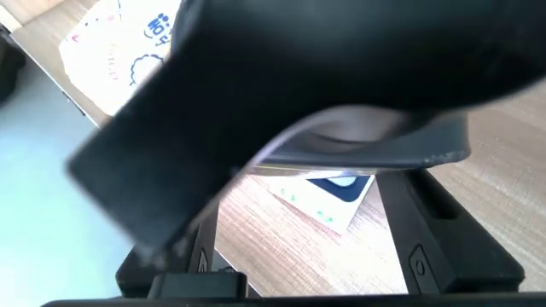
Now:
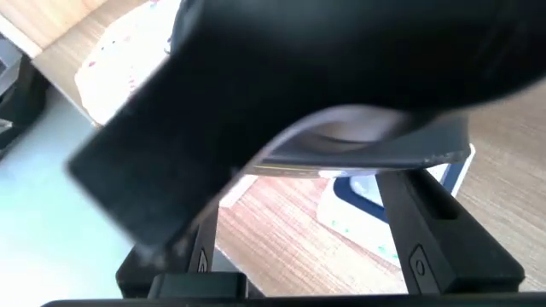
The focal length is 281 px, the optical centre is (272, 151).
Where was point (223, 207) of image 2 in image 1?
hidden
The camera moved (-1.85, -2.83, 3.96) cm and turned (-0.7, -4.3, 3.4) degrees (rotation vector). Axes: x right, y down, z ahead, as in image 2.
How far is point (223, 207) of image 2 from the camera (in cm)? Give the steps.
In image 1: hidden, so can't triangulate
Depth by eye ≈ 29.7 cm
